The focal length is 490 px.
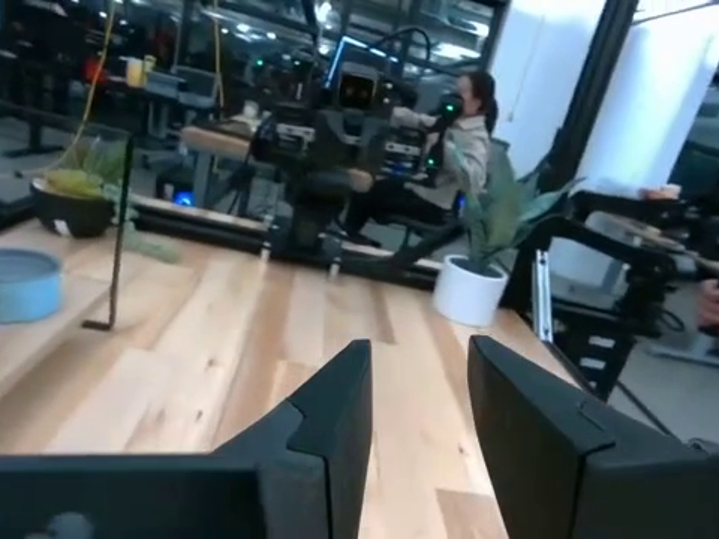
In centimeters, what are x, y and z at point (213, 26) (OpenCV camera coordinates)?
(-106.8, -178.1, 358.4)

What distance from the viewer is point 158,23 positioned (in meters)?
3.609

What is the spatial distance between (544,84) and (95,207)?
11.465 feet

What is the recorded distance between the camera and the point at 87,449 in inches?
12.48

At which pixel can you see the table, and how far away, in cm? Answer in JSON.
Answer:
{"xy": [325, 337], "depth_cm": 55.1}

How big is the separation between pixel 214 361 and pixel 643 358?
356.3 centimetres

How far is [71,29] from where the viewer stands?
3601 millimetres

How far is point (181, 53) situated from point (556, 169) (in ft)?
11.874

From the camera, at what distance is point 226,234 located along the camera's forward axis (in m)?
0.766

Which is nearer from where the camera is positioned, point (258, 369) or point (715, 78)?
point (258, 369)

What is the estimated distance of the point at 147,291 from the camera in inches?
21.69

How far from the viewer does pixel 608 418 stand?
0.067 metres

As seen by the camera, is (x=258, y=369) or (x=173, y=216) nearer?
(x=258, y=369)

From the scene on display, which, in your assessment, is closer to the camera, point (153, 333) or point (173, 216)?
point (153, 333)

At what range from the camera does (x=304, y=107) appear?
580 millimetres

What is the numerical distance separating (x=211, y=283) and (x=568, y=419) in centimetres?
59.0

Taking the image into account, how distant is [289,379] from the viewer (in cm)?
45.1

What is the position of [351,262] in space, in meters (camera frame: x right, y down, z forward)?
(-0.013, -0.010, 0.771)
